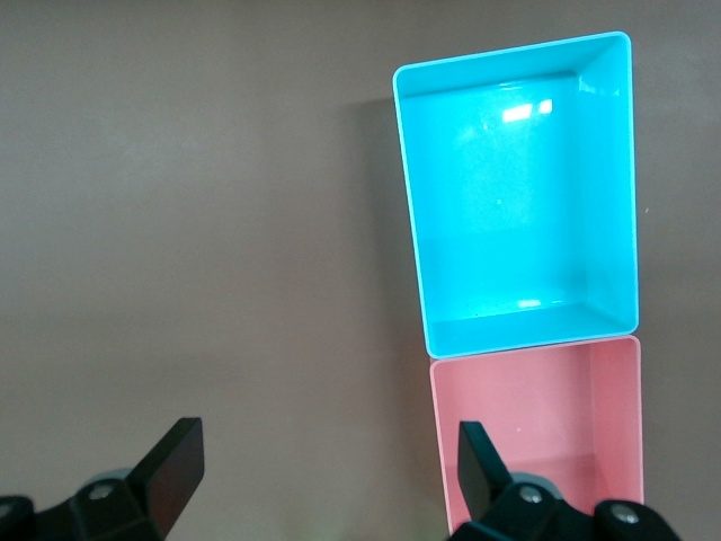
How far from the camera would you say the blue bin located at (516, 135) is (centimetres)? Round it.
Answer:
53 cm
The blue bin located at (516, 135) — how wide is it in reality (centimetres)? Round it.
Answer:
25 cm
